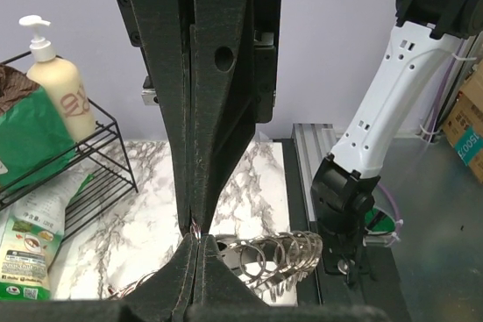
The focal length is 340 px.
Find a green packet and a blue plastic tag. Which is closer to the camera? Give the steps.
Green packet: pixel (1, 260), depth ≈ 48.8 cm
Blue plastic tag: pixel (471, 142), depth ≈ 67.5 cm
Compare the depths: 48.8 < 67.5
Closer: green packet
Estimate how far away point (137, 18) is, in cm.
13.7
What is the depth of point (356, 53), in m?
0.696
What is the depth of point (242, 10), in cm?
12.5
